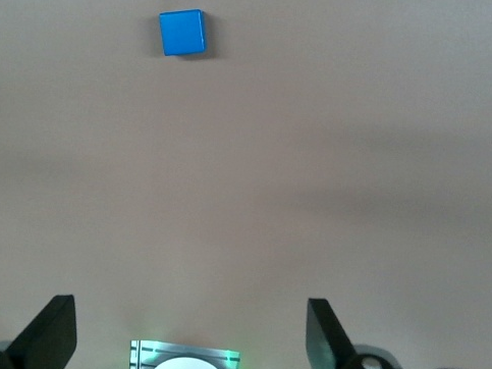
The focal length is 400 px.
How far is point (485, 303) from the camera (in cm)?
64.5
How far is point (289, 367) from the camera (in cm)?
70.4
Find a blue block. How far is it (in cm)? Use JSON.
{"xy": [181, 27], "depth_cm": 46.6}
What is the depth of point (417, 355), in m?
0.686
